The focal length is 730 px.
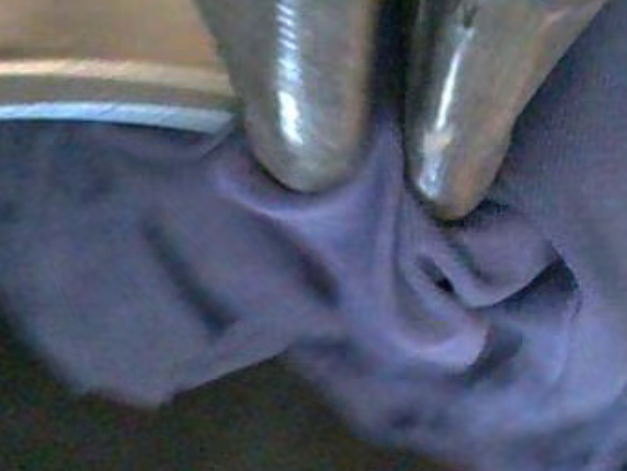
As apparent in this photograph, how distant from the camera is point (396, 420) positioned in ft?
0.827

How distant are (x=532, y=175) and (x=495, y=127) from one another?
0.018 meters

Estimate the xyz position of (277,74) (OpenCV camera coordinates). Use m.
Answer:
(-0.003, -0.015, 0.066)

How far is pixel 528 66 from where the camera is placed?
0.212 ft

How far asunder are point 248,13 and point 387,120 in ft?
0.078

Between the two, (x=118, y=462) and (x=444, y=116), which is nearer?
(x=444, y=116)

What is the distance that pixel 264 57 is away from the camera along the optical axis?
0.212ft

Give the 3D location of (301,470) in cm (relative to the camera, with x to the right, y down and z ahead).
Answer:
(-0.5, 10.3, 31.7)

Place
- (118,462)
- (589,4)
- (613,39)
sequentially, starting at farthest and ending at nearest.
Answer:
(118,462), (613,39), (589,4)

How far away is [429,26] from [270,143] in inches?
0.84

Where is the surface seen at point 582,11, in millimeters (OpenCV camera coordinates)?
(23, -19, 60)

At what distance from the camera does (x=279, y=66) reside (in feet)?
0.213

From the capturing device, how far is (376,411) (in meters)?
0.255

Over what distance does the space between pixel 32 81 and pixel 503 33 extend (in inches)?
2.75

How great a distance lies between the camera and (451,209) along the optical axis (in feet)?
0.304

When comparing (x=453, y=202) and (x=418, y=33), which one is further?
(x=453, y=202)

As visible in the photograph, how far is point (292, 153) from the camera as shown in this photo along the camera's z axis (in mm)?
77

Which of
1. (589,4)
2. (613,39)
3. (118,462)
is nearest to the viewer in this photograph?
(589,4)

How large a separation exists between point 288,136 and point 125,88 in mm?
36

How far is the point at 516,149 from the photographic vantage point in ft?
0.296

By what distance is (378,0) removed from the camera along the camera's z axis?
0.062 metres

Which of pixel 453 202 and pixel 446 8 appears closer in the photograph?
pixel 446 8

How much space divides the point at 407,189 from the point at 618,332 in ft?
0.134
